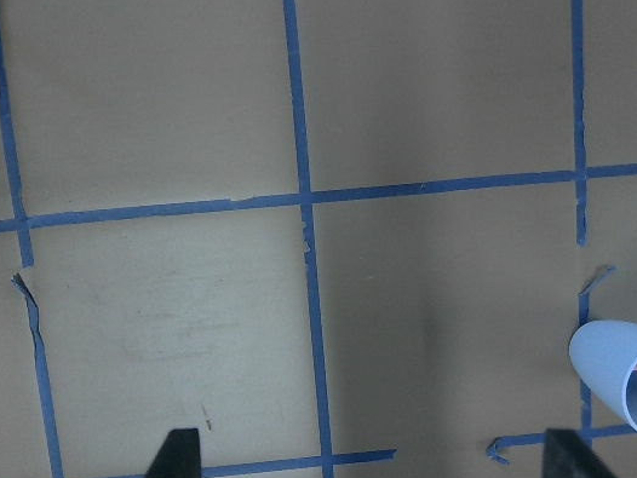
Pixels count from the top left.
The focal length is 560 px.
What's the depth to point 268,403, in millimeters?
503 millimeters.
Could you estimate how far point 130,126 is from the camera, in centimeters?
47.3 centimeters or so.
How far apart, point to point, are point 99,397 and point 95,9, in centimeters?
Roughly 33.0 centimeters.
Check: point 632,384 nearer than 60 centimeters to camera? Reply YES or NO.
YES
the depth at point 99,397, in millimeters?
I'd say 497 millimeters.
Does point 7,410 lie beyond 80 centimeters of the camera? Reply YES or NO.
NO
